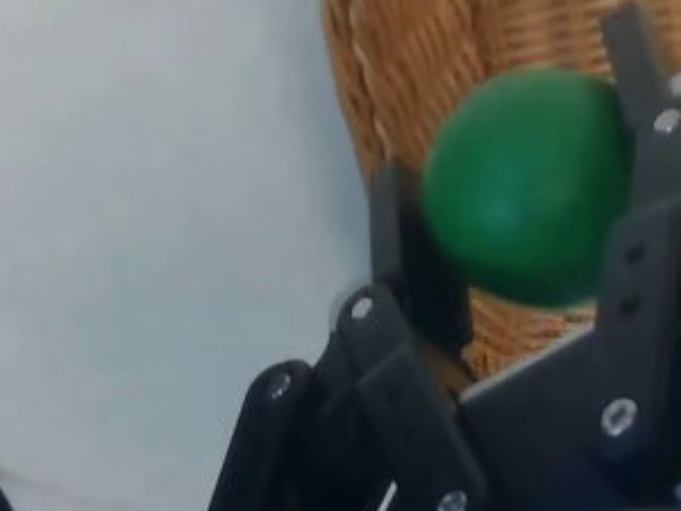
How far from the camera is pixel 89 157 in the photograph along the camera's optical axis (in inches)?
19.78

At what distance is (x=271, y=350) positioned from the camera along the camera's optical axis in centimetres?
54.9

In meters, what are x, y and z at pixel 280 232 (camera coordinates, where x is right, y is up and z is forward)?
(-0.022, 0.008, 0.510)

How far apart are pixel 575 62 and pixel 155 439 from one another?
269mm

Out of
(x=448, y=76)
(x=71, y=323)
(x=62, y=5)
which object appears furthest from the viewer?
(x=71, y=323)

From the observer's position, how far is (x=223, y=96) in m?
0.475

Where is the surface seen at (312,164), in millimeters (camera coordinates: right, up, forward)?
(-10, 32, 486)

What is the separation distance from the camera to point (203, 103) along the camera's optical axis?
47.8 centimetres

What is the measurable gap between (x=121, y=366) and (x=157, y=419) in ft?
0.104

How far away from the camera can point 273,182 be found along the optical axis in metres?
0.495

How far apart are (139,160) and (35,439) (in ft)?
0.565

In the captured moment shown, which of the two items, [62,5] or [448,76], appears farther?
[62,5]

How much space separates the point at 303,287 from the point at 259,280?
1.7cm

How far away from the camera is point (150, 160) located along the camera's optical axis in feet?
1.632

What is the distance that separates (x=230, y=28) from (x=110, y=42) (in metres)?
0.043

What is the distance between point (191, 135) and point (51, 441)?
0.189m

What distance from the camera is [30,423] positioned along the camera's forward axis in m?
0.603

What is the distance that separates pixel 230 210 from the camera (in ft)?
1.662

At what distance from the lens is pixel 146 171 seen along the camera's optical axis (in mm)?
502

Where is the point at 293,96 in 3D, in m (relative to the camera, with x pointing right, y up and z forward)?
(-0.016, 0.054, 0.470)

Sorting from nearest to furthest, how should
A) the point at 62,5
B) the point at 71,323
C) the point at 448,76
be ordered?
1. the point at 448,76
2. the point at 62,5
3. the point at 71,323
